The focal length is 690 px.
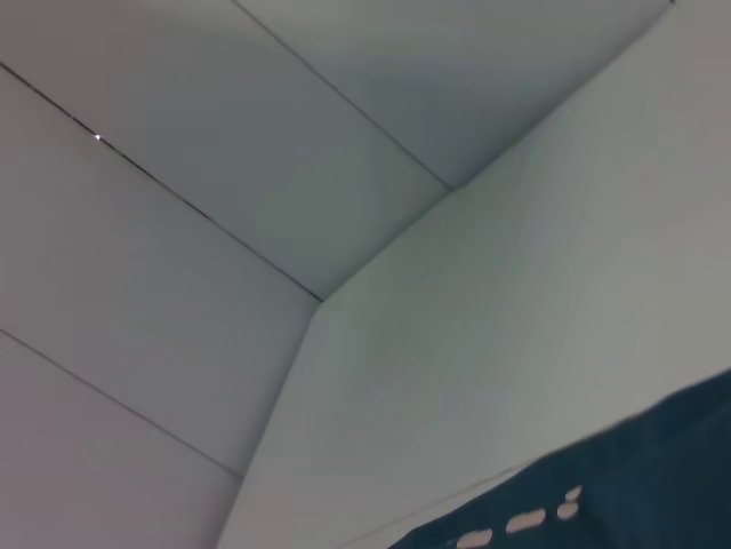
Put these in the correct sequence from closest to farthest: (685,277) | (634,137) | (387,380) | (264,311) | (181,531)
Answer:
(685,277)
(634,137)
(387,380)
(181,531)
(264,311)

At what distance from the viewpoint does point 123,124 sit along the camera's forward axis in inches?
41.64

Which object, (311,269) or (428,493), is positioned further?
(311,269)

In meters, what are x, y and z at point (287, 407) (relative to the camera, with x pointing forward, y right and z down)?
(1.052, -0.130, 0.199)

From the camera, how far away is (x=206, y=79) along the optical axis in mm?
976

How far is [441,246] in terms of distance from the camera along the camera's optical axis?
92.6 cm

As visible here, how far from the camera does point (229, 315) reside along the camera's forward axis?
113.1cm

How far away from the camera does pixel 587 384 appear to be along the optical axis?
49.8cm

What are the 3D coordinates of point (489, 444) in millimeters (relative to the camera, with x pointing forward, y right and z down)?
(553, 93, 133)

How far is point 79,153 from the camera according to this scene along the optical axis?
42.90 inches

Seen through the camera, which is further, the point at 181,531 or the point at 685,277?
the point at 181,531

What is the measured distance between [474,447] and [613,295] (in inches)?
6.50

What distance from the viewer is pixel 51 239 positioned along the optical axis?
3.315ft

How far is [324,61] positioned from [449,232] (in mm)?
281

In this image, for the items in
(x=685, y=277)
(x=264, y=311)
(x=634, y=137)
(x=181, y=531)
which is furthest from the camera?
(x=264, y=311)

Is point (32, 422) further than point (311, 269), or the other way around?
point (311, 269)

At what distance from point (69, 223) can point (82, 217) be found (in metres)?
0.023

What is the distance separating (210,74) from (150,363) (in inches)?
16.63

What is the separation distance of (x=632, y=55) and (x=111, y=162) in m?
0.786

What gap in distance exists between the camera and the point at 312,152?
3.361 feet

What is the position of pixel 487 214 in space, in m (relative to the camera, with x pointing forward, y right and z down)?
(0.864, 0.143, -0.078)

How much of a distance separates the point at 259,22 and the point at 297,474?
577 mm

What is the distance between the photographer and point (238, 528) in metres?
0.916
